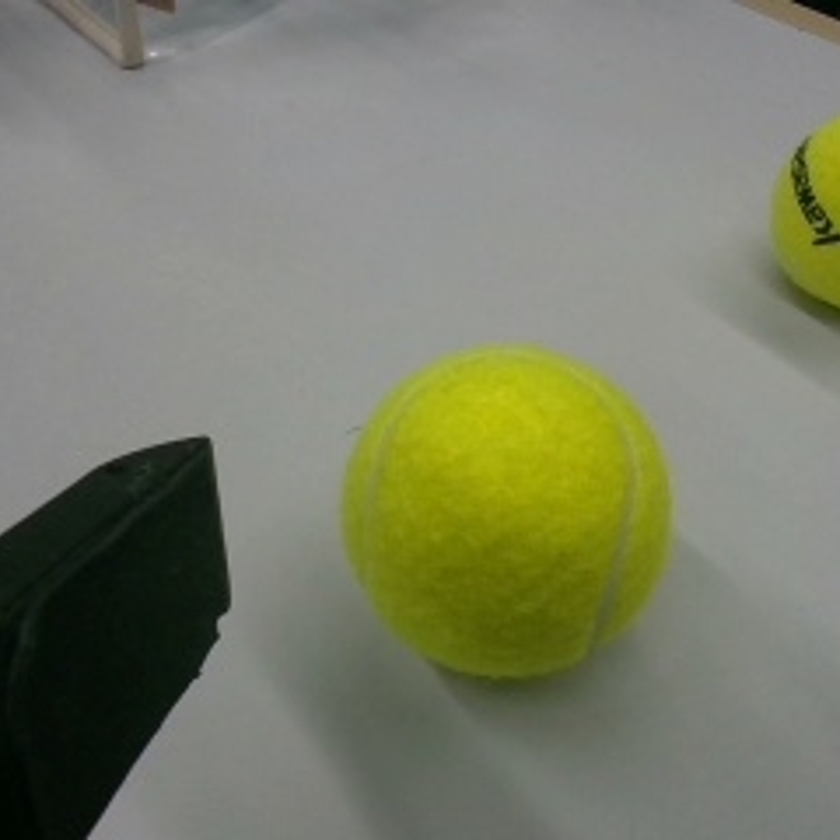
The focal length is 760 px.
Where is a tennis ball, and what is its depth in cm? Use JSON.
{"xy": [505, 481], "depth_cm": 12.7}
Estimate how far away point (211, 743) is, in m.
0.15
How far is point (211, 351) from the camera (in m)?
0.23
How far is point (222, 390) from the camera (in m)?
0.22
